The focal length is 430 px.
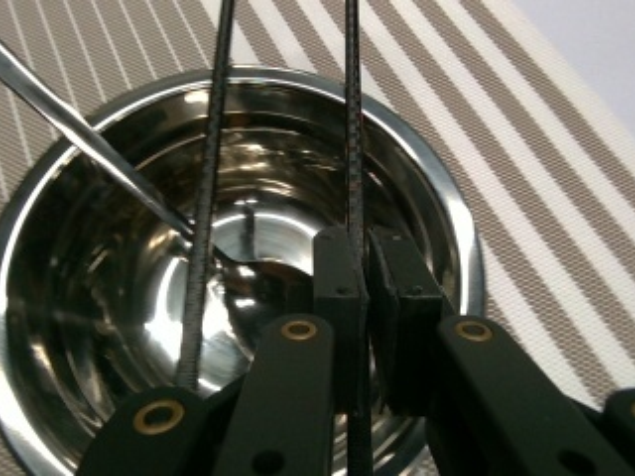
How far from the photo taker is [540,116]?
0.665 ft

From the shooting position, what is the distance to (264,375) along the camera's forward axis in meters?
0.06

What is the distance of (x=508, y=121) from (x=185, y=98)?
0.15 metres

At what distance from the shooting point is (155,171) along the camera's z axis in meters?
0.15

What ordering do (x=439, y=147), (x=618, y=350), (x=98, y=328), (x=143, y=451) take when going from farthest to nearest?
(x=439, y=147), (x=618, y=350), (x=98, y=328), (x=143, y=451)

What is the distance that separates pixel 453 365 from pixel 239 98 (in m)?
0.11

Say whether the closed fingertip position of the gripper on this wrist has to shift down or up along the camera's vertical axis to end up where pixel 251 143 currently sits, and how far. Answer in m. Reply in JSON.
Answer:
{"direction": "up", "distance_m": 0.042}

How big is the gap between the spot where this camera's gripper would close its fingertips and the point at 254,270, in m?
0.04

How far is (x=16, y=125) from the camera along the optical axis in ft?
0.64

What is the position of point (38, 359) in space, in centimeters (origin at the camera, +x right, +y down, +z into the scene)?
(-7.5, 3.3, 11.5)

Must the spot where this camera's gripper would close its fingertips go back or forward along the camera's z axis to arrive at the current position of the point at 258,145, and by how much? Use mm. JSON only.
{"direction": "forward", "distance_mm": 44}

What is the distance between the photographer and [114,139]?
0.14 metres

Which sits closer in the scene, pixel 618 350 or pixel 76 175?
pixel 76 175

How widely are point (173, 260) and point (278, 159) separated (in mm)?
55

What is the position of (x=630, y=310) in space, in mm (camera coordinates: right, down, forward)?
(124, 29, 169)

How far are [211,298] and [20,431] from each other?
0.232 feet

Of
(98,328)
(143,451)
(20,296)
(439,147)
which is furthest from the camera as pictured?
(439,147)

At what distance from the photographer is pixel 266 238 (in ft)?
0.56

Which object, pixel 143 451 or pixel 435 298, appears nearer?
pixel 143 451

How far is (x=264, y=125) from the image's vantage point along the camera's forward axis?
0.15m

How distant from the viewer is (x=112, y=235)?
14.7 centimetres

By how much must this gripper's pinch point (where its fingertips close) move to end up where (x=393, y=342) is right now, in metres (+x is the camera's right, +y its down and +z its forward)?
(0.003, 0.011, -0.035)

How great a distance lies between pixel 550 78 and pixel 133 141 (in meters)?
0.20

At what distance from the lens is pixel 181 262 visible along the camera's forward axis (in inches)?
6.42

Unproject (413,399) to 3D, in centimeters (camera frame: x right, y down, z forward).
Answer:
(1.8, 3.0, 8.0)

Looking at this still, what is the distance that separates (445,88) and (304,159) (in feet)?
0.31

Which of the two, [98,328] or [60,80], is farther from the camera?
[60,80]
